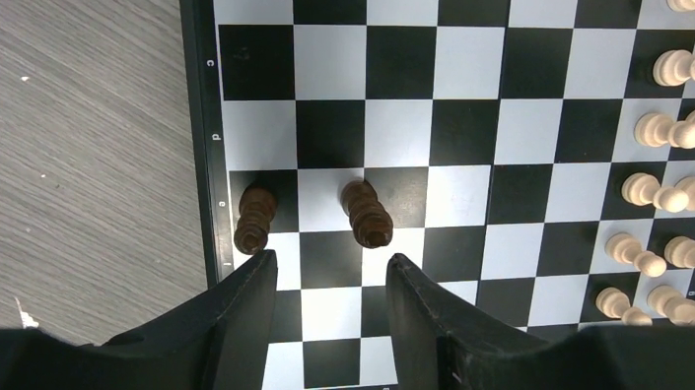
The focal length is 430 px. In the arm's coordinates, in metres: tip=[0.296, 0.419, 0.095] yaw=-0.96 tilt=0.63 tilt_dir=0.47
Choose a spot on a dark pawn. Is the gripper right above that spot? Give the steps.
Dark pawn: pixel (372, 225)
Where the gripper would land: (317, 214)
Gap right in the picture ~ 0.017 m
Gap up in the picture ~ 0.009 m (as if seen from straight overhead; perspective puts the point's pixel below the landing spot)
Picture right, in the arm's axes = (cos(yaw), sin(yaw)) = (cos(-0.96), sin(-0.96)) = (0.574, -0.819)
Picture up, in the arm's axes = (-sin(yaw), cos(yaw)) = (0.819, 0.574)
Move = gap right * picture right + gap up * picture up = 0.017 * (0.574, -0.819) + 0.009 * (0.819, 0.574) = (0.017, -0.009) m
New position = tip + move = (0.296, 0.419) + (0.017, -0.009) = (0.313, 0.410) m
Distance to move = sqrt(0.017**2 + (-0.009)**2) = 0.019 m
Lined up (within 0.02 m)? 0.019 < 0.02, so yes
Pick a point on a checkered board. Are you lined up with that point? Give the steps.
Checkered board: pixel (448, 82)
Where the gripper would land: (317, 214)
Gap right in the picture ~ 0.060 m
Gap up in the picture ~ 0.062 m
Picture right, in the arm's axes = (cos(yaw), sin(yaw)) = (cos(-0.96), sin(-0.96)) = (0.574, -0.819)
Picture up, in the arm's axes = (-sin(yaw), cos(yaw)) = (0.819, 0.574)
Move = gap right * picture right + gap up * picture up = 0.060 * (0.574, -0.819) + 0.062 * (0.819, 0.574) = (0.085, -0.014) m
New position = tip + move = (0.296, 0.419) + (0.085, -0.014) = (0.381, 0.405) m
Distance to move = sqrt(0.085**2 + (-0.014)**2) = 0.086 m
Lined up (within 0.02 m)? 0.086 >= 0.02, so no
